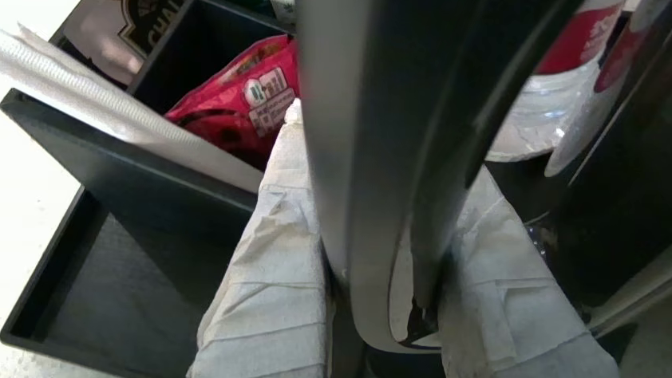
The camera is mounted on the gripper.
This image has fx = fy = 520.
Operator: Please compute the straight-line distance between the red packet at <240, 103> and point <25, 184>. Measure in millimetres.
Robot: 134 millimetres
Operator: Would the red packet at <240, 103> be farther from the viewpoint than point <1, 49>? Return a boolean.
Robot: true
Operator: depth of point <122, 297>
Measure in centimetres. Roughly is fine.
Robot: 22 centimetres
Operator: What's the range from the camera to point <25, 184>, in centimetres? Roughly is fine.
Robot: 25 centimetres
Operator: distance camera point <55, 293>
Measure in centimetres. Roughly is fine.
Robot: 22 centimetres
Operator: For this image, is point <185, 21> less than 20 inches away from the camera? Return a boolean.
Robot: true
